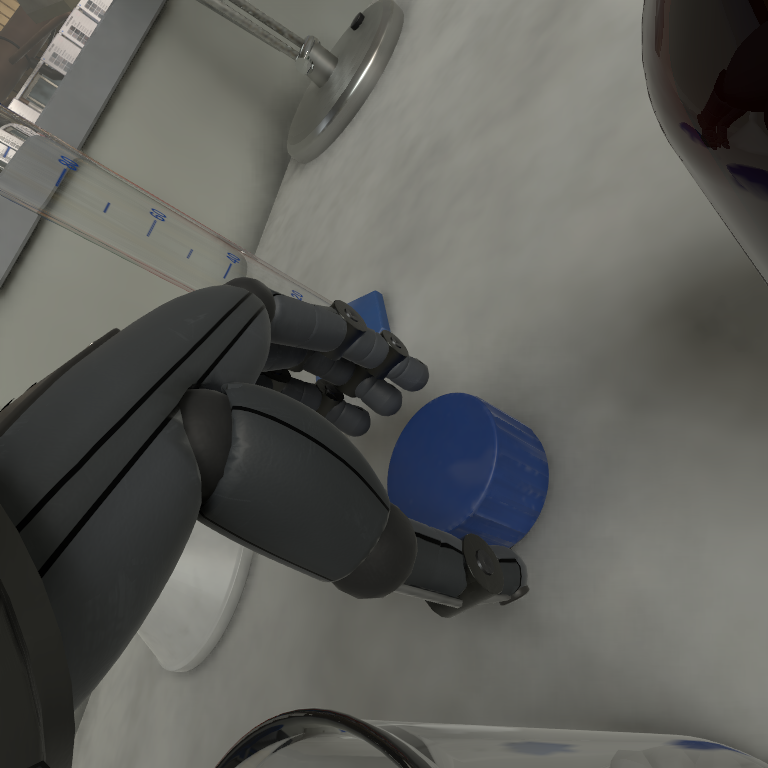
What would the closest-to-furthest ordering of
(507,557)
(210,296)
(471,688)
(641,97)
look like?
1. (210,296)
2. (507,557)
3. (471,688)
4. (641,97)

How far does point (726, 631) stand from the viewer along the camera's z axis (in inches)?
4.31

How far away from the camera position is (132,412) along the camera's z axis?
0.070m

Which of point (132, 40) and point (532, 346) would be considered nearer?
point (532, 346)

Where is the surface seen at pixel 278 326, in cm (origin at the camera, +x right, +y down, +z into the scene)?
(-2.6, -1.4, 12.6)

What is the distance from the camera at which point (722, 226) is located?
14.7 centimetres

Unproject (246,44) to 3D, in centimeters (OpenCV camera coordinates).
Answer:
(-15.5, -38.4, 57.9)

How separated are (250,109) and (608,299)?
1.757 feet

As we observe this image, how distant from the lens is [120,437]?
0.066 meters

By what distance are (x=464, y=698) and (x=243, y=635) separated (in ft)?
0.472

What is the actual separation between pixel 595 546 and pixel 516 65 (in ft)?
0.834

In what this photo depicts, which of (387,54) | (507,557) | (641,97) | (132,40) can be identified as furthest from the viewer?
(132,40)

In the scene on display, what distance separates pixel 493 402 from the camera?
0.618 ft

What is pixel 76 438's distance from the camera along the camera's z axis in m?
0.063

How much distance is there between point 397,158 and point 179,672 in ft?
1.129

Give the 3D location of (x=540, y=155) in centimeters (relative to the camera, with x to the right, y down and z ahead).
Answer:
(6.9, -10.1, 22.6)

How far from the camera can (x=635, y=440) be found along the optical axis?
142 mm

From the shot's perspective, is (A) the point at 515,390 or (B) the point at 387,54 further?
(B) the point at 387,54

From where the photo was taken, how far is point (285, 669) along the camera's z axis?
218 mm

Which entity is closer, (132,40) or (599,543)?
(599,543)

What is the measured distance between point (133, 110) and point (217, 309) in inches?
19.72

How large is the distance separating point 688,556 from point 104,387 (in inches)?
5.02

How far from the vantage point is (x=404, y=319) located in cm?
25.8
